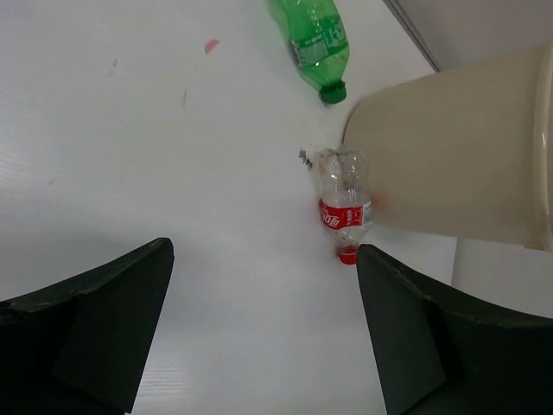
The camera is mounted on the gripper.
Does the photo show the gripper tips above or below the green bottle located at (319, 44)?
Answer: below
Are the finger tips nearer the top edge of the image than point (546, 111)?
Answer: no
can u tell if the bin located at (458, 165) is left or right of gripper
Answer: right
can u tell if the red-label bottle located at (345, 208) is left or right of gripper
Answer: right
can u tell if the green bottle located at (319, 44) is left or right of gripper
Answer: right
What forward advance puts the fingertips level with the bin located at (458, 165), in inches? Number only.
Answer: 7.0
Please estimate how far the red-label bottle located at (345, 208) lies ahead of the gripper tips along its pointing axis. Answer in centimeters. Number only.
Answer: 18.3
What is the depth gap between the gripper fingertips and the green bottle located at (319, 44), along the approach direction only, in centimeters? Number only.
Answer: 29.7
